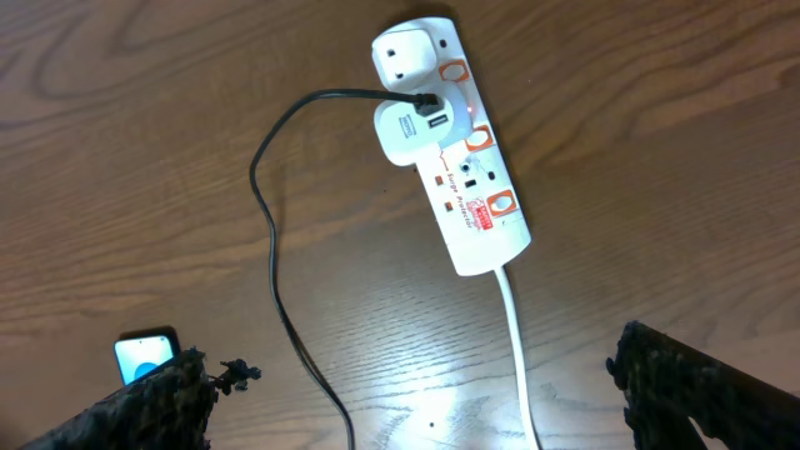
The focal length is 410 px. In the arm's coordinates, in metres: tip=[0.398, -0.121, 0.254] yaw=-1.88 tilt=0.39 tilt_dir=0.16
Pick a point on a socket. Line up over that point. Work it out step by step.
Socket: pixel (465, 175)
Going straight down, the gripper lands at: (451, 243)
Offset right in the picture ≈ 0.010 m
Offset up in the picture ≈ 0.055 m
Picture right, in the arm's axes = (cos(yaw), sin(yaw)) = (cos(-1.88), sin(-1.88)) = (-0.304, -0.953)
Picture up, in the arm's axes = (-sin(yaw), cos(yaw)) = (0.953, -0.304)
Move = offset right · picture right + offset up · picture up = 0.010 · (-0.304, -0.953) + 0.055 · (0.953, -0.304) = (0.049, -0.026) m
Goal = tip + move = (0.398, -0.121) + (0.049, -0.026) = (0.447, -0.147) m
Distance to move = √(0.049² + (-0.026)²) = 0.055 m
Lined up to begin with (within 0.02 m)? 0.055 ≥ 0.02, so no
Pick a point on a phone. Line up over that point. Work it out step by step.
Phone: pixel (148, 354)
Going straight down, the gripper lands at: (451, 243)
Offset right in the picture ≈ -0.315 m
Offset up in the picture ≈ -0.131 m
Picture right, in the arm's axes = (cos(yaw), sin(yaw)) = (cos(-1.88), sin(-1.88)) = (-0.304, -0.953)
Picture up, in the arm's axes = (-sin(yaw), cos(yaw)) = (0.953, -0.304)
Move = offset right · picture right + offset up · picture up = -0.315 · (-0.304, -0.953) + (-0.131) · (0.953, -0.304) = (-0.029, 0.340) m
Goal = tip + move = (0.398, -0.121) + (-0.029, 0.340) = (0.369, 0.219) m
Distance to move = √((-0.029)² + 0.340²) = 0.341 m
Lined up to begin with (within 0.02 m)? 0.341 ≥ 0.02, so no
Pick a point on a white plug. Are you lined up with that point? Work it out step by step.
White plug: pixel (406, 129)
Going straight down, the gripper lands at: (451, 243)
Offset right in the picture ≈ -0.032 m
Offset up in the picture ≈ 0.086 m
Picture right, in the arm's axes = (cos(yaw), sin(yaw)) = (cos(-1.88), sin(-1.88)) = (-0.304, -0.953)
Picture up, in the arm's axes = (-sin(yaw), cos(yaw)) = (0.953, -0.304)
Move = offset right · picture right + offset up · picture up = -0.032 · (-0.304, -0.953) + 0.086 · (0.953, -0.304) = (0.092, 0.004) m
Goal = tip + move = (0.398, -0.121) + (0.092, 0.004) = (0.490, -0.117) m
Distance to move = √(0.092² + 0.004²) = 0.092 m
Lined up (within 0.02 m)? 0.092 ≥ 0.02, so no
